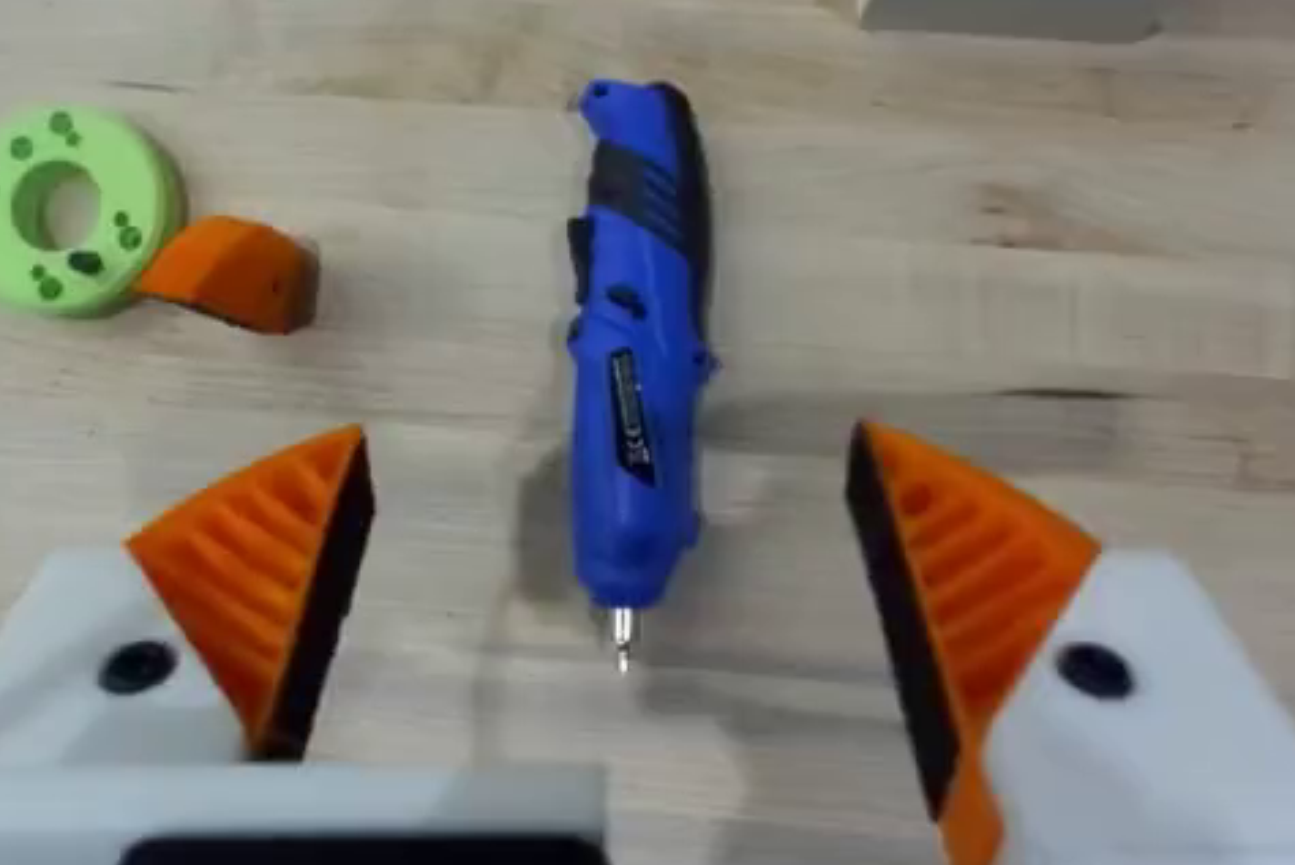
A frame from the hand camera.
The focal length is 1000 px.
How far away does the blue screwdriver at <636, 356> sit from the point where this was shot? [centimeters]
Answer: 37.1 cm
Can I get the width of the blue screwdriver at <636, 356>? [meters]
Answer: 0.054 m
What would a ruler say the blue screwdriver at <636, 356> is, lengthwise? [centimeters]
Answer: 20.0 cm
